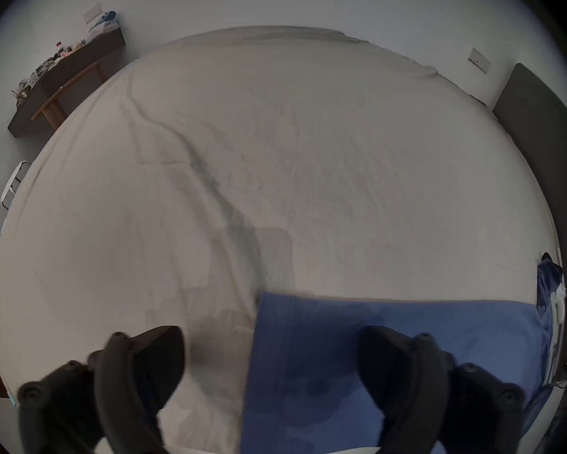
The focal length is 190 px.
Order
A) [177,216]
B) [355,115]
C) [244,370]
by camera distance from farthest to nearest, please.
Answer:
[355,115]
[177,216]
[244,370]

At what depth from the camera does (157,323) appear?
94 millimetres

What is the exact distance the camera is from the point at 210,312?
10.1 centimetres

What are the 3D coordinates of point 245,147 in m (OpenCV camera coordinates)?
(-0.033, -0.072, 0.162)

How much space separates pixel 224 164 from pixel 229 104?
0.11 metres

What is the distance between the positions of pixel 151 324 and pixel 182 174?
121mm

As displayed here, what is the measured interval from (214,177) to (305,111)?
0.13 meters

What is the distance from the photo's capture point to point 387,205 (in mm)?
143

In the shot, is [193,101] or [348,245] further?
[193,101]

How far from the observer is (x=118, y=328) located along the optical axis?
0.288ft

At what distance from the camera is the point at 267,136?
0.17 metres

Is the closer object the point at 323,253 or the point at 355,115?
the point at 323,253

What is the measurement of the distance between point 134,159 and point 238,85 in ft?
0.58

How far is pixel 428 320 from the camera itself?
0.10 m

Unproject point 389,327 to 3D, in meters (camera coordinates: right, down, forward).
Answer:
(0.070, 0.063, 0.101)

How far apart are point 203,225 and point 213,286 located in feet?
0.14

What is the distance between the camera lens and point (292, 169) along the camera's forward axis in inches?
6.00

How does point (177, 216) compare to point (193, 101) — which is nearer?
point (177, 216)

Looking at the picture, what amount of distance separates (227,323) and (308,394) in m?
0.07

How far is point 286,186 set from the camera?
0.473 feet

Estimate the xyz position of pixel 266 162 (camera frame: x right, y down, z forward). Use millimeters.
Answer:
(-13, -54, 155)

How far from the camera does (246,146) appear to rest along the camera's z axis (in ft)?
0.53

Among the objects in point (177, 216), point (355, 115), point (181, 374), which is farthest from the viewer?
point (355, 115)
